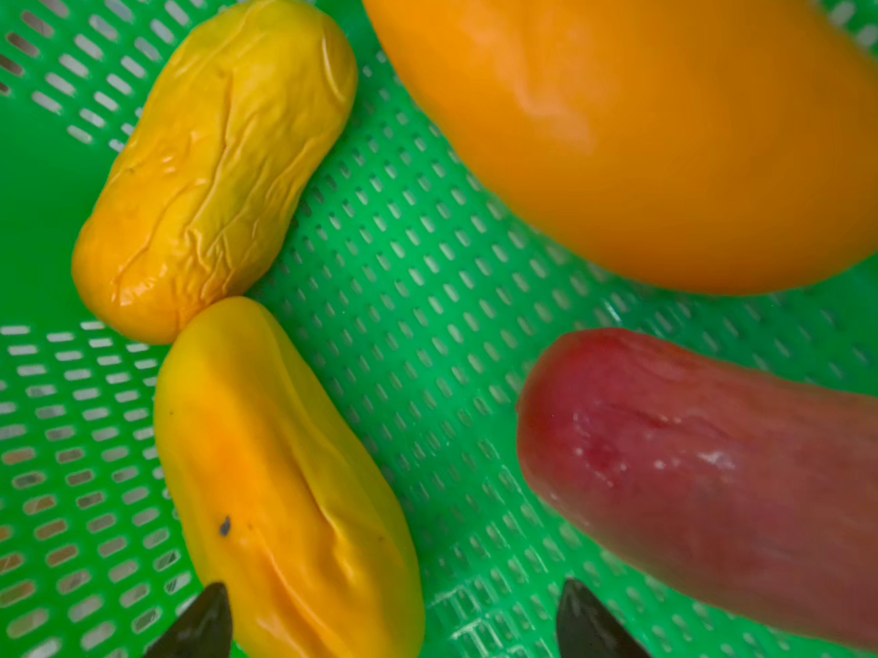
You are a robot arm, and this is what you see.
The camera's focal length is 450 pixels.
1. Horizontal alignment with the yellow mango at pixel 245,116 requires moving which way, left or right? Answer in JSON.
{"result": "left"}
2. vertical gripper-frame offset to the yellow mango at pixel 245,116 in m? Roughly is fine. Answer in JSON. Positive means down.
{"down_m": -0.08}
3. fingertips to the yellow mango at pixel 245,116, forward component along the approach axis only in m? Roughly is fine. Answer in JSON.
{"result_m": 0.09}
